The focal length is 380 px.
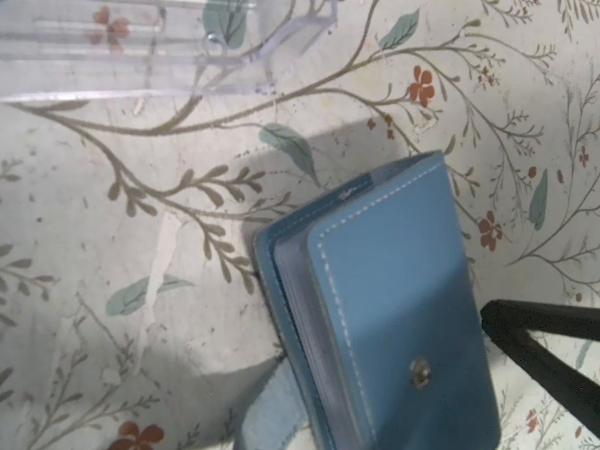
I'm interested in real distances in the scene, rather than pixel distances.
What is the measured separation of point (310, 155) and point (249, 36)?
0.131 ft

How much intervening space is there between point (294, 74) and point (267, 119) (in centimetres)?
1.9

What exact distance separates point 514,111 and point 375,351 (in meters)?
0.164

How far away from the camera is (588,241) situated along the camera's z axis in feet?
0.889

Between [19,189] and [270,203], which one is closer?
[19,189]

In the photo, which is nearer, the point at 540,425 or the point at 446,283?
the point at 446,283

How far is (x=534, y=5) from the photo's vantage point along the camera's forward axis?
23.3cm

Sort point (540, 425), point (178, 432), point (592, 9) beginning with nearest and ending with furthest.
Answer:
point (178, 432) → point (540, 425) → point (592, 9)

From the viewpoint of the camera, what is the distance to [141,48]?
101mm

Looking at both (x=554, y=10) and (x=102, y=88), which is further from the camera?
(x=554, y=10)

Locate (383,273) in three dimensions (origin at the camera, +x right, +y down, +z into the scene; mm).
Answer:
(22, 13, 111)

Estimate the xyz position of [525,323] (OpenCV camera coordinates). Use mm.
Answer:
(87, 37, 166)

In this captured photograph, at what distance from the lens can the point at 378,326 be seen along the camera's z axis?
0.109 metres

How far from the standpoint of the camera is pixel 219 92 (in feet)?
0.376

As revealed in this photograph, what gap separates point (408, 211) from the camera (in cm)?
12.0

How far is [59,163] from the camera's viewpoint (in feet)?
0.285

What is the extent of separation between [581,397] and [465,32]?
15.1cm

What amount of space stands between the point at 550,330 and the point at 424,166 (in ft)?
0.284

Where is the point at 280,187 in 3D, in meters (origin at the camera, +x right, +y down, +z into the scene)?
(-0.007, -0.011, 0.128)

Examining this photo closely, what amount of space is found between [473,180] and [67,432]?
18.8cm

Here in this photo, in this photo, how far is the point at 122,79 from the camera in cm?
9.7

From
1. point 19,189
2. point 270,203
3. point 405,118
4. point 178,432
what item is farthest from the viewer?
point 405,118

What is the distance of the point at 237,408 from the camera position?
11.4cm
